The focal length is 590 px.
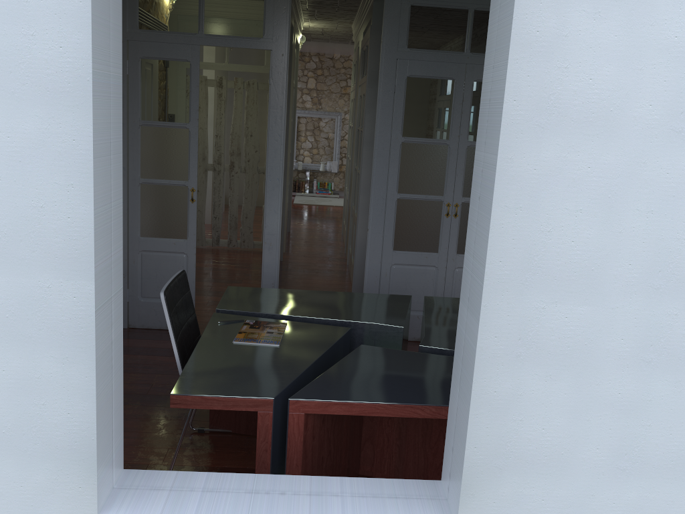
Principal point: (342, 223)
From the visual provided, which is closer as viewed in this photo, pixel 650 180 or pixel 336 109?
pixel 650 180

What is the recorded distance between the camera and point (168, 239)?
4.55 metres

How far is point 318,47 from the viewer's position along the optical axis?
1147 centimetres

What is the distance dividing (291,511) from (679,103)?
153 cm

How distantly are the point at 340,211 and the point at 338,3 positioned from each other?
4.75 m

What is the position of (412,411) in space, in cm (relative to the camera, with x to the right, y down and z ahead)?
(27, 74, 232)

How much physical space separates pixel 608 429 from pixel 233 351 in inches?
62.6

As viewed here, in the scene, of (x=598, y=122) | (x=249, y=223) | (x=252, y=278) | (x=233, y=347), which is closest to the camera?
(x=598, y=122)

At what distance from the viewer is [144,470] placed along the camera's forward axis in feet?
5.72

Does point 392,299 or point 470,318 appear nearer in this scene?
point 470,318

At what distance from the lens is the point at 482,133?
5.08ft

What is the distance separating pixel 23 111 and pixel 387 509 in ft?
4.76

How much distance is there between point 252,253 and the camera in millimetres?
7302

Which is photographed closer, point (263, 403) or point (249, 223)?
point (263, 403)

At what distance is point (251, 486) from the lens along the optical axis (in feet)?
5.59

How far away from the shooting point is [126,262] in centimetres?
454

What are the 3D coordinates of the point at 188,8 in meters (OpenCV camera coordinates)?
(-1.11, -1.55, 4.25)

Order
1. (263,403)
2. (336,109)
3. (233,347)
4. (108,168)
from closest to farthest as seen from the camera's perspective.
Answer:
(108,168) < (263,403) < (233,347) < (336,109)

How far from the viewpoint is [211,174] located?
884cm

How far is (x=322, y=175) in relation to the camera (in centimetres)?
1292

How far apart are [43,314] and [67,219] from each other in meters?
0.28

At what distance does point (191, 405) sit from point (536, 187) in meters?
1.52

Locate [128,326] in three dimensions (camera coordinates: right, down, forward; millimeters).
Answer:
(-1689, 811, 4665)
